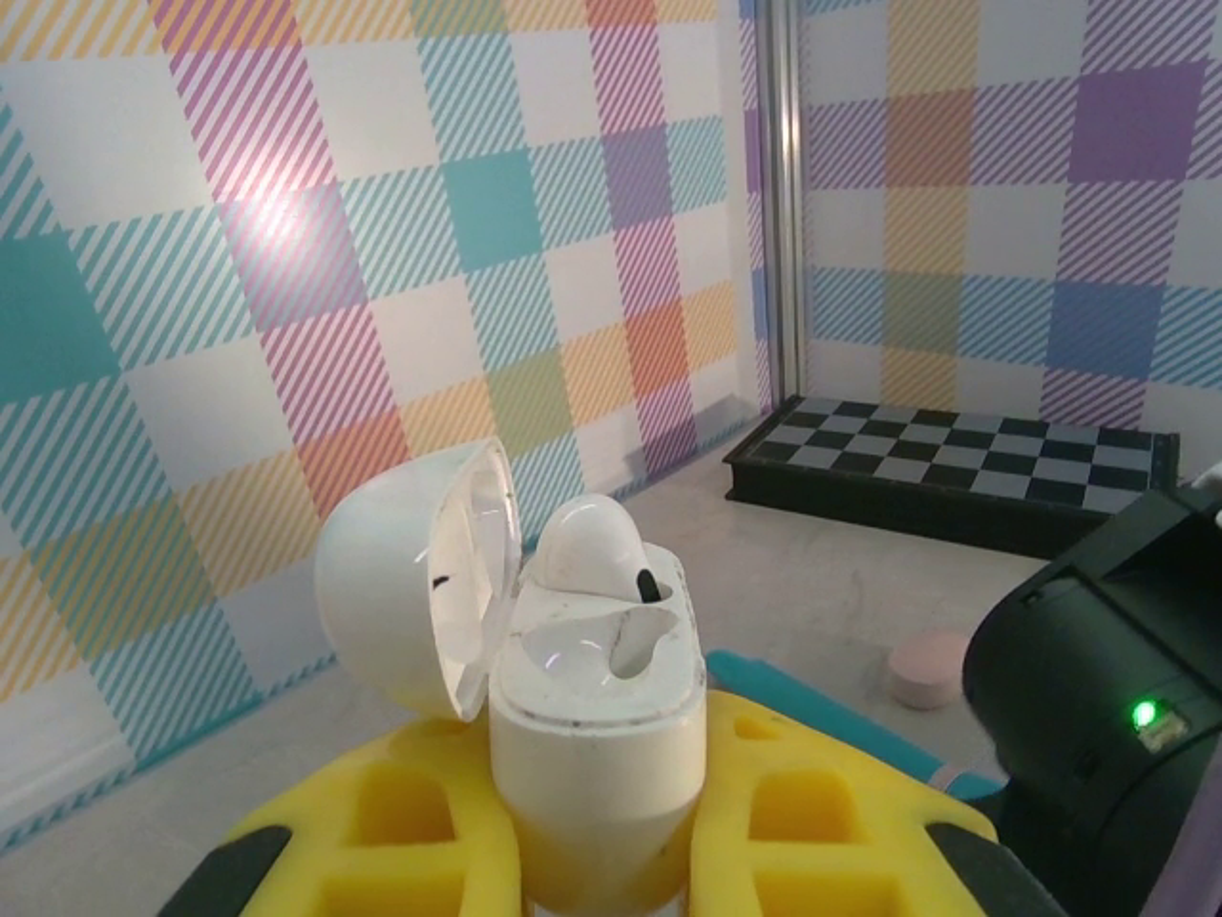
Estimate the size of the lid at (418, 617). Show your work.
Actual span ≈ 2.6 cm
Edge pixels: (418, 459), (418, 711)
Apparent span = 711 - 459 = 252 px
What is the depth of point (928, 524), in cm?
63.1
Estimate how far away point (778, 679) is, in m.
0.464
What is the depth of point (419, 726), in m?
0.076
